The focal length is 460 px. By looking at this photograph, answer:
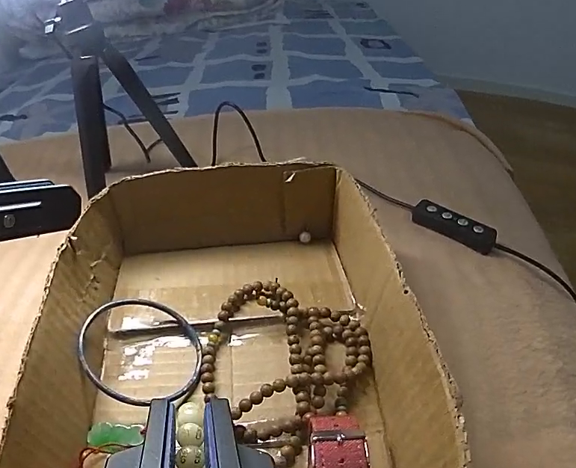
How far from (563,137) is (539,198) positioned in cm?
49.1

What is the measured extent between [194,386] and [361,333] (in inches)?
3.86

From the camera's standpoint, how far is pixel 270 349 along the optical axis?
0.25 m

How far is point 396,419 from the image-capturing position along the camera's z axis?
0.672 ft

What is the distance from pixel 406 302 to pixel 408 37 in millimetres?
1516

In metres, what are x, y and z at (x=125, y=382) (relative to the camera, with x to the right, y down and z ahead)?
(-0.089, 0.082, 0.234)

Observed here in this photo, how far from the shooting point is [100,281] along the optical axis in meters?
0.27

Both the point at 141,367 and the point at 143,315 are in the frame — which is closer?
the point at 141,367

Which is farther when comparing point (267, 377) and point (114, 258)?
point (114, 258)

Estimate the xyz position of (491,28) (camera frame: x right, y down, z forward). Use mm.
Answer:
(768, -748, 1437)

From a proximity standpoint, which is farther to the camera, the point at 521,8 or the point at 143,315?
the point at 521,8

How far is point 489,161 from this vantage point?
1.503 ft

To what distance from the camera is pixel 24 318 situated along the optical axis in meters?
0.28

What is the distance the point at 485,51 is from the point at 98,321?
167.6 centimetres

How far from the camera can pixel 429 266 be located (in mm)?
319

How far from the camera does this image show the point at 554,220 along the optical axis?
0.96 m

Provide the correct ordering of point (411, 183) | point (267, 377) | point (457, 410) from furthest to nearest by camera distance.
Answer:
point (411, 183), point (267, 377), point (457, 410)

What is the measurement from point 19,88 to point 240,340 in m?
0.86

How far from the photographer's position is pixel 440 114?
0.54 metres

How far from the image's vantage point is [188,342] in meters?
0.26

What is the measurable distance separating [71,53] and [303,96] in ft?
1.17

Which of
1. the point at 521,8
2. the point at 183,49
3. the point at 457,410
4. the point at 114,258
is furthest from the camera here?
the point at 521,8

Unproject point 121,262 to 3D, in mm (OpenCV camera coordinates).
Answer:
(-117, 19, 310)
